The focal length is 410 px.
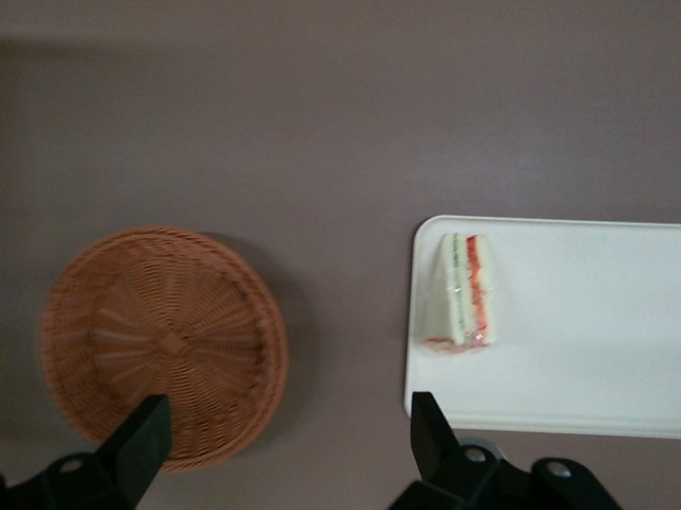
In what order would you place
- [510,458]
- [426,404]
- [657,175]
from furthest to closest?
[510,458], [657,175], [426,404]

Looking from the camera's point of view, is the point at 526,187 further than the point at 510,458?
No

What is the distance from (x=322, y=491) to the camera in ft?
1.766

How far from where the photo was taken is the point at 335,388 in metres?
0.524

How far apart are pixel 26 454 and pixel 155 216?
1.209ft

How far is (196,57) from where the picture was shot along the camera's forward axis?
48.8cm

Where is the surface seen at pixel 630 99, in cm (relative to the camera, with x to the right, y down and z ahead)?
(33.1, -18.6, 47.3)

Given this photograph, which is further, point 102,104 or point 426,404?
point 102,104

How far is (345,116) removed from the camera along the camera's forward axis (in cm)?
48.8

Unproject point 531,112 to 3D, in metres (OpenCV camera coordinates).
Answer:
(0.219, -0.174, 0.479)

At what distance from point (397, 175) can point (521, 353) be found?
267mm

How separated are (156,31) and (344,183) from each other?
28.6 centimetres

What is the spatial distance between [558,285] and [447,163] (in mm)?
200

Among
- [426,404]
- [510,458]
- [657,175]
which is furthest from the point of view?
[510,458]

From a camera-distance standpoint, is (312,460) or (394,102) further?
(312,460)

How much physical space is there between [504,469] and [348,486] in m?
0.498

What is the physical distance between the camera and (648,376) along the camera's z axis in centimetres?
50.4

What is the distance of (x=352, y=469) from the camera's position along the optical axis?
0.534 m

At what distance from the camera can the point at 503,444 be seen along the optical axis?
0.522 m

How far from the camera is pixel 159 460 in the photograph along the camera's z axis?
136 mm

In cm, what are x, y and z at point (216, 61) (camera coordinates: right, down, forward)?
(-15.1, -23.7, 48.7)

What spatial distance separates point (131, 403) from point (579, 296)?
1.890 ft

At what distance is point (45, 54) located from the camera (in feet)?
1.621
